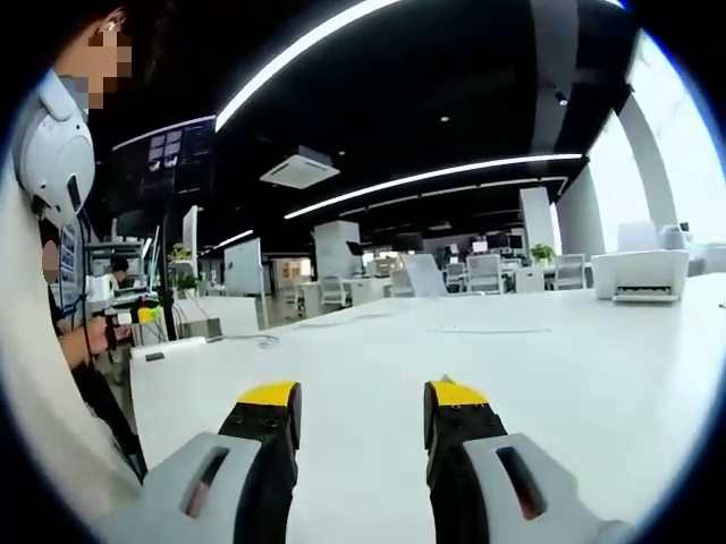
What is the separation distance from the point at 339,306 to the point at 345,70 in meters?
3.587

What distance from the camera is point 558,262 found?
219.3 cm

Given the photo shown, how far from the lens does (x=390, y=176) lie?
4.104 m

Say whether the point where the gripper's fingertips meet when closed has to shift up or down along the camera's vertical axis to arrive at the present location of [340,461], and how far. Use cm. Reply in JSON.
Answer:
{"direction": "down", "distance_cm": 9.7}

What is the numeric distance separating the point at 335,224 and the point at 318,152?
2.013 meters

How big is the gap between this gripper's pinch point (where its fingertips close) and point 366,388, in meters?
0.188

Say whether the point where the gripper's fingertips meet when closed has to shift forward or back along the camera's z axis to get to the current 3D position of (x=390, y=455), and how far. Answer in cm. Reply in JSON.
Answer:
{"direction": "forward", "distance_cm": 2.8}

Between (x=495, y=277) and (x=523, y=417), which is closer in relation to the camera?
(x=523, y=417)

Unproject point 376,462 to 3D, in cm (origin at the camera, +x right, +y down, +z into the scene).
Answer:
(1.1, 15.0, 14.7)

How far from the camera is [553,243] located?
3.940 meters

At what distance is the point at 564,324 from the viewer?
0.384 metres

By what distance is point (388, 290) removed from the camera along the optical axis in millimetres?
4004

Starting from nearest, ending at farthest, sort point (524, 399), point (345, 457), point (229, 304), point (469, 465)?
point (469, 465) → point (345, 457) → point (524, 399) → point (229, 304)

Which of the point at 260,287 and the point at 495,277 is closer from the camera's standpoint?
the point at 260,287

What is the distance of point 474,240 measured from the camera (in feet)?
15.636

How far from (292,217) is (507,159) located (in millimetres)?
4258

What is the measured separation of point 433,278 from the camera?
5.408 ft

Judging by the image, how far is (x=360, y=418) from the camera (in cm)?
21.8

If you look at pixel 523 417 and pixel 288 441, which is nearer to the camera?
pixel 288 441

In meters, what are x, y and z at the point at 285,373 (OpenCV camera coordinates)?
(-0.125, 0.160, 0.351)

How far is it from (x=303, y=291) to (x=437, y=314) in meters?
4.007

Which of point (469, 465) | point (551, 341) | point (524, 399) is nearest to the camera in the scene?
point (469, 465)

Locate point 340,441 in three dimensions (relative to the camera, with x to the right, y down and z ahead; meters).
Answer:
(-0.020, 0.152, 0.179)

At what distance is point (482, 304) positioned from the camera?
78.9 centimetres

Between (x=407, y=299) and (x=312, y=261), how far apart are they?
421.5 centimetres

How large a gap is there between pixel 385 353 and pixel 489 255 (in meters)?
2.816

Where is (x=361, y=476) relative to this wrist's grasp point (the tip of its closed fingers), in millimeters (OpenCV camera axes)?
(-12, 96, 4)
